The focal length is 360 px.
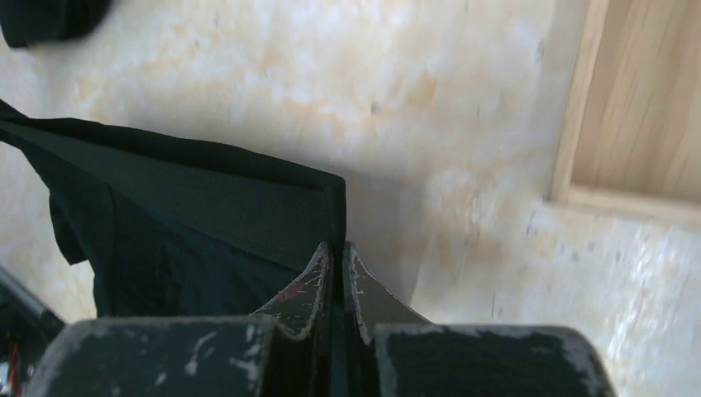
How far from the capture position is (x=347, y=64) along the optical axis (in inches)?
8.32

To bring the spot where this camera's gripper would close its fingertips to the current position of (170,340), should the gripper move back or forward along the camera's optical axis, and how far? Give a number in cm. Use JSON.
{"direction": "back", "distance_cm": 11.7}

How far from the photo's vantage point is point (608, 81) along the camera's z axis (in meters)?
0.148

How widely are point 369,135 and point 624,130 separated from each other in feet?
0.388

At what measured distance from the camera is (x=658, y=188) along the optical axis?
140 mm

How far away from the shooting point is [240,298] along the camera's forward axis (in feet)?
0.824

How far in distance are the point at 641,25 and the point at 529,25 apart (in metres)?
0.042

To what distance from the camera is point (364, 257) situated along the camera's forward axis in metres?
0.205

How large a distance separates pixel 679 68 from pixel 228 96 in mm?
248

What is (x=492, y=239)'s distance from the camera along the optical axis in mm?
173

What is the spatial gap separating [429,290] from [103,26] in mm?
381

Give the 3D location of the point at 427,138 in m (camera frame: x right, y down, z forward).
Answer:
(0.040, -0.033, 0.188)

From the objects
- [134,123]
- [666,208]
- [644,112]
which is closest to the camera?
[666,208]

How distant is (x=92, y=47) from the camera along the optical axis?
34.7cm

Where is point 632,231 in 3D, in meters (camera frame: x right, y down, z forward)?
(0.117, 0.013, 0.146)

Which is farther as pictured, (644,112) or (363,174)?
(363,174)

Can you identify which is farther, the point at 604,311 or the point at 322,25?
the point at 322,25

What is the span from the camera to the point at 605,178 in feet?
0.485

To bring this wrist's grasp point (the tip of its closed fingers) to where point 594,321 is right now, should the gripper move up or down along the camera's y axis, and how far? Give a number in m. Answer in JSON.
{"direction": "down", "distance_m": 0.031}

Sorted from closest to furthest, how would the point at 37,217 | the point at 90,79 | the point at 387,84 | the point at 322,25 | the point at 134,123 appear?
the point at 387,84, the point at 322,25, the point at 134,123, the point at 90,79, the point at 37,217

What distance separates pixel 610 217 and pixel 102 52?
423 millimetres

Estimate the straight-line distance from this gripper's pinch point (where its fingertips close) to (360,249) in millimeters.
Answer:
59

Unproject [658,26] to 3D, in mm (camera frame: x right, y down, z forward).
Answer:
(122, -69, 140)

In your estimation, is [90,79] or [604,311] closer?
[604,311]

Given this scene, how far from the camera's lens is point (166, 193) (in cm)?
22.8

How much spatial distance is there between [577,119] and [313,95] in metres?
0.150

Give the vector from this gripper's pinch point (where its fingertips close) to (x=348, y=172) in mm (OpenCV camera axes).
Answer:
(3, -37, 62)
